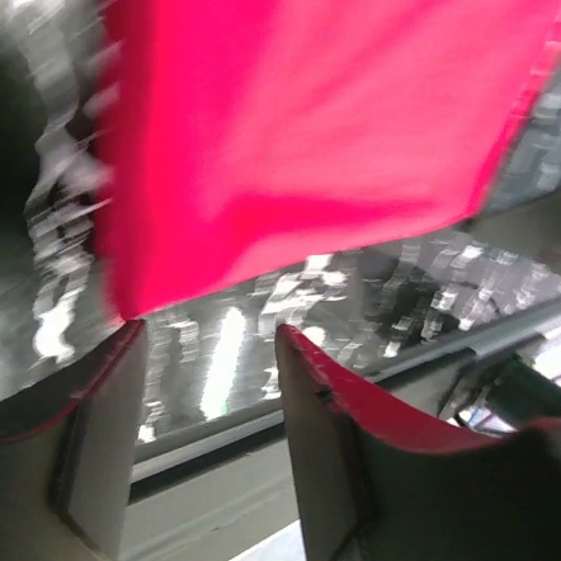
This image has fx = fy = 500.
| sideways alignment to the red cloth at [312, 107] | 3.2 cm to the right. |
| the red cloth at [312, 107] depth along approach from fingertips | 6.2 cm. |
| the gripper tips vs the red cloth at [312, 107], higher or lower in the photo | Lower. |
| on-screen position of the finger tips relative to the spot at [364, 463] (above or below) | Above. |
